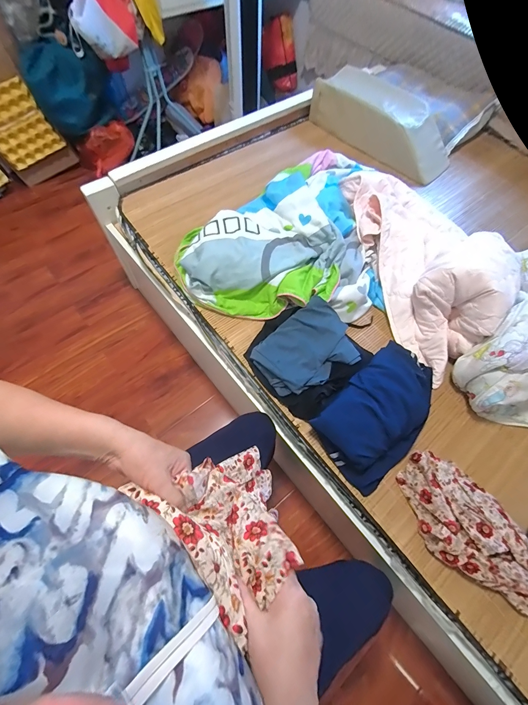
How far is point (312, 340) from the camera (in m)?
0.752
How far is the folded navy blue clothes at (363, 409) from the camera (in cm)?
70.1
